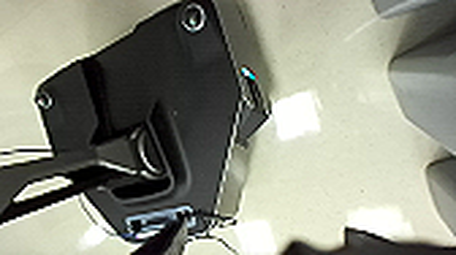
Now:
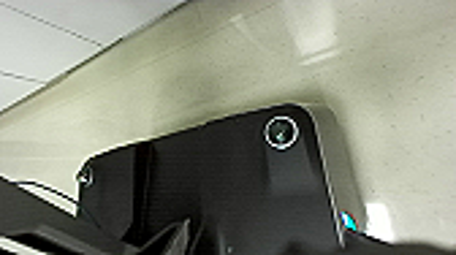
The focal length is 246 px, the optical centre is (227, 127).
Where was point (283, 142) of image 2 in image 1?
[195, 25]
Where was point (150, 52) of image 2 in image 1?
out of view
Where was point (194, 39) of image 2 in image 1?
out of view
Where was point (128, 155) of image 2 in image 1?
[77, 71]
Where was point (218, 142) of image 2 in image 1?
[149, 39]
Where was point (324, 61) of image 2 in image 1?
out of view
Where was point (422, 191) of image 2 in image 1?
[308, 55]
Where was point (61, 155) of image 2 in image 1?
[1, 102]
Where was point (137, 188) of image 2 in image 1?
[93, 96]
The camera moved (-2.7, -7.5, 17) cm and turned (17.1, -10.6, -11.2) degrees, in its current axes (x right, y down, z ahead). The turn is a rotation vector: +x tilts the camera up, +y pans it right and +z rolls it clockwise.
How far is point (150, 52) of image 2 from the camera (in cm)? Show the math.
In image 1: out of view, so can't triangulate
Estimated depth ≈ 101.4 cm
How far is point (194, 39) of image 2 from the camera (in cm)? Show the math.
In image 1: out of view, so can't triangulate
Estimated depth ≈ 89.7 cm
